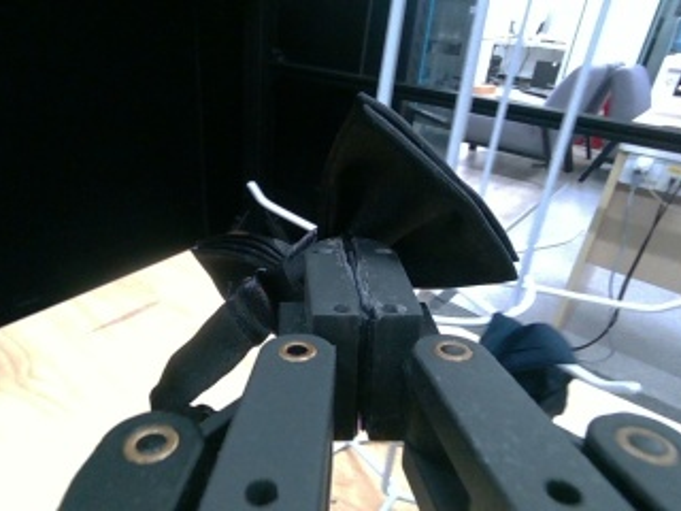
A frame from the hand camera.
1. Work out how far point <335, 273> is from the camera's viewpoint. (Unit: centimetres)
10cm
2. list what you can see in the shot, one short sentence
A dark gripper with a black bow tie, a white wire rack with a dark cloth item on it, a light wood surface, grey chairs and a desk in the background.
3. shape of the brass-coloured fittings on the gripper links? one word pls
Round
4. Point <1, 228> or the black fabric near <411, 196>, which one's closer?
the black fabric near <411, 196>
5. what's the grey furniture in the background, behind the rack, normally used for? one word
Sitting
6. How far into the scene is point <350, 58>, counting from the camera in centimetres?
131cm
